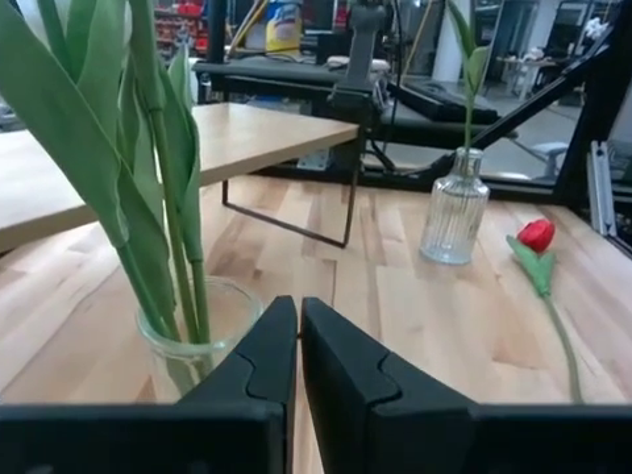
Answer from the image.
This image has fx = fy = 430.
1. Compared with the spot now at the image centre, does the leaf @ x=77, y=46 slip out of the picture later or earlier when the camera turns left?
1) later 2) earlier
1
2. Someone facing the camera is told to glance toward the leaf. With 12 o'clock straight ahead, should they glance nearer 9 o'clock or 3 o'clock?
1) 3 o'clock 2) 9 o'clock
1
